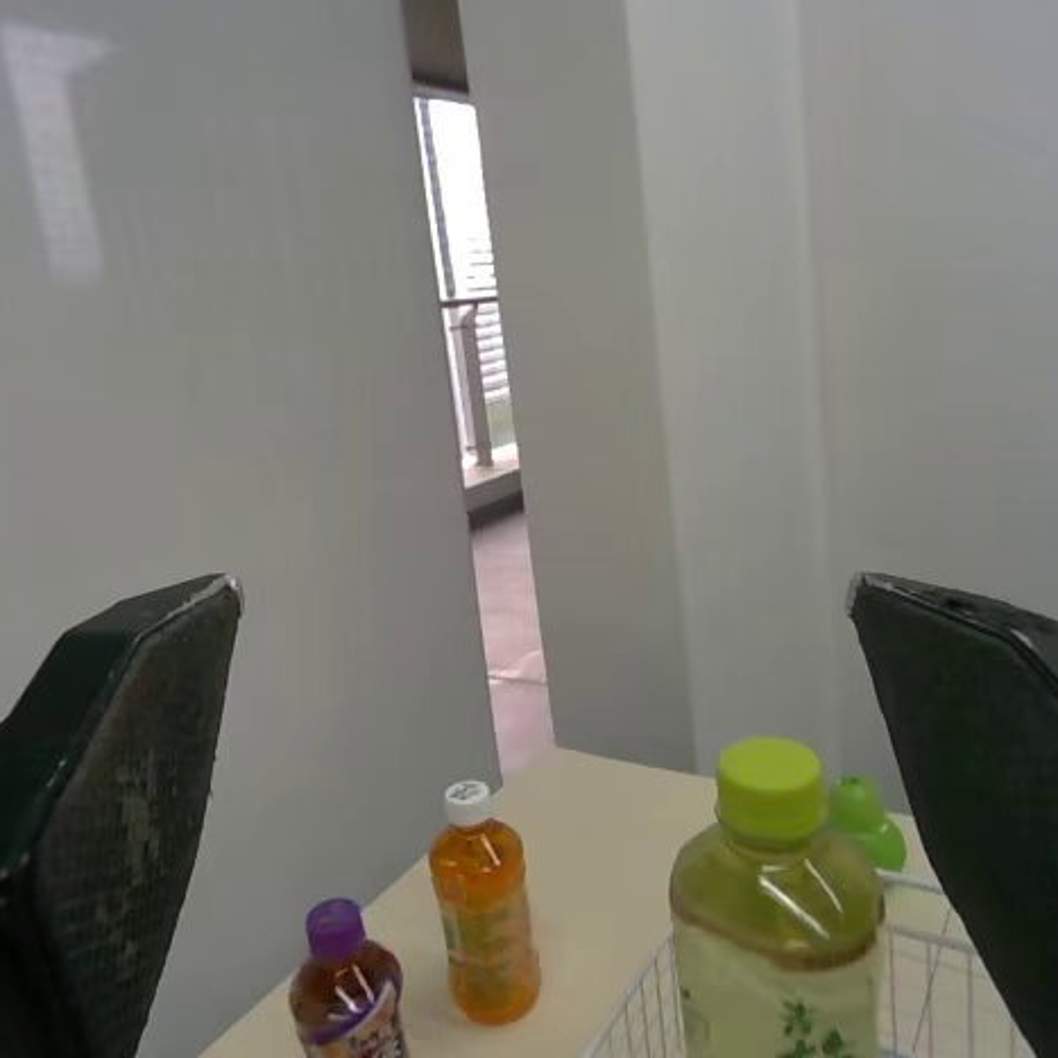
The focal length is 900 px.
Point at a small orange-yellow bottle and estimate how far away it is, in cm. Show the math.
Pixel: (479, 866)
Edge pixels: (441, 908), (526, 896)
Apparent span = sqrt((526 - 441)^2 + (908 - 896)^2) = 86 px
Physical span ≈ 5.2 cm
Depth = focal length * physical span / apparent span = 900 * 5.2 / 86 = 54.4 cm
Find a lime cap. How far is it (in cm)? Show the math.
Pixel: (775, 814)
Edge pixels: (719, 789), (823, 789)
Apparent span = 823 - 719 = 104 px
Physical span ≈ 3.2 cm
Depth = focal length * physical span / apparent span = 900 * 3.2 / 104 = 27.7 cm
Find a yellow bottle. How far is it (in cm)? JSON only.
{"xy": [775, 898], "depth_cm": 27.4}
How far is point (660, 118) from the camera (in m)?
0.794
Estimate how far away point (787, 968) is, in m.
0.268
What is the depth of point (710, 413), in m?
0.875
